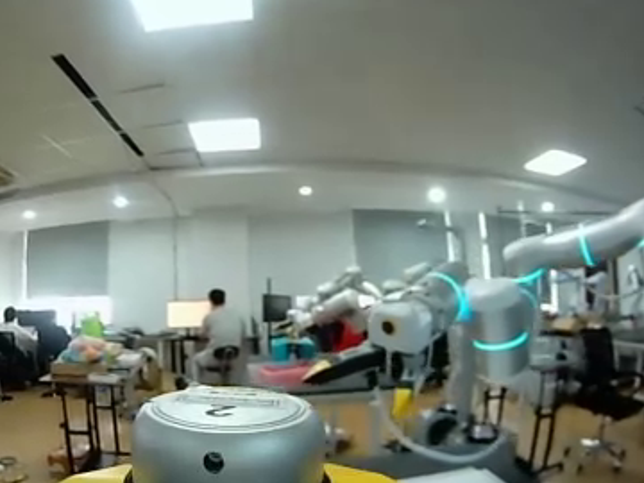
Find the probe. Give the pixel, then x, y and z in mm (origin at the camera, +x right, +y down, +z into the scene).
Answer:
[226, 440], at (-19, 41, 69)

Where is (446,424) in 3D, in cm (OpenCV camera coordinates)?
(89.1, 115.9, 223.5)

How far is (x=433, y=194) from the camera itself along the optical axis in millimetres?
5002

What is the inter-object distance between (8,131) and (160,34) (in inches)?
65.86

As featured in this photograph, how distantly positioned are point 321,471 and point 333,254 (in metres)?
5.08

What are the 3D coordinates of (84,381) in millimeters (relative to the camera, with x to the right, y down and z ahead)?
(-1225, 716, 1595)

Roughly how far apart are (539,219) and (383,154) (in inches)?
111.91

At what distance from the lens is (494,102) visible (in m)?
2.85

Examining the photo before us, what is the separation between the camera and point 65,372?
161.8 centimetres

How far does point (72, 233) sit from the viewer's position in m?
4.33

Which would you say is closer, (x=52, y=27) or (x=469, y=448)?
(x=469, y=448)

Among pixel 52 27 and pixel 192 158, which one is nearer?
pixel 52 27

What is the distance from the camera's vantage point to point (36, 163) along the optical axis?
116.46 inches

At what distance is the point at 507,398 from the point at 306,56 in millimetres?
3667

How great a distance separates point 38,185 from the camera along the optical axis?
3512mm

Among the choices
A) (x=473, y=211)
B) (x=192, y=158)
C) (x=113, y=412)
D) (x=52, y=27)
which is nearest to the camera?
(x=52, y=27)

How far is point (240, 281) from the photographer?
15.689ft

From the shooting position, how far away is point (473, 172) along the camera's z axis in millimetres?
4469
